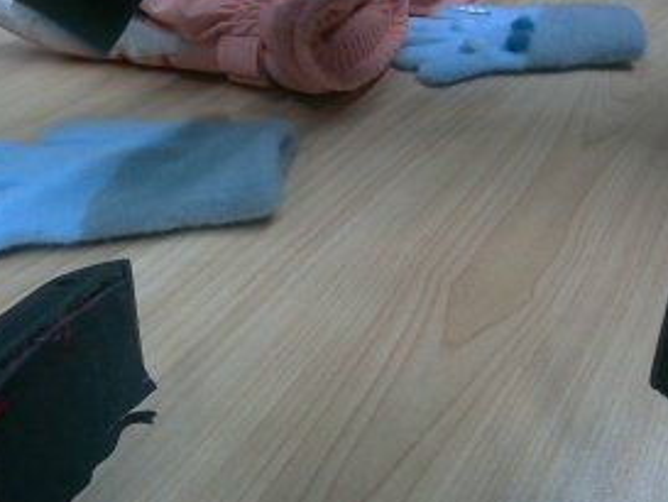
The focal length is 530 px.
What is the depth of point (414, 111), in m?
0.242
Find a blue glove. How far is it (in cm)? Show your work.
Position in the image: (475, 40)
Opposite edges: (400, 51), (639, 23)
Apparent size = sqrt((639 - 400)^2 + (51 - 23)^2) = 241 px
Physical size: about 12.1 cm
Depth = focal length * physical size / apparent size = 530 * 12.1 / 241 = 26.6 cm
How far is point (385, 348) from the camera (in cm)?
14.9
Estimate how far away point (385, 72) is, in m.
0.268
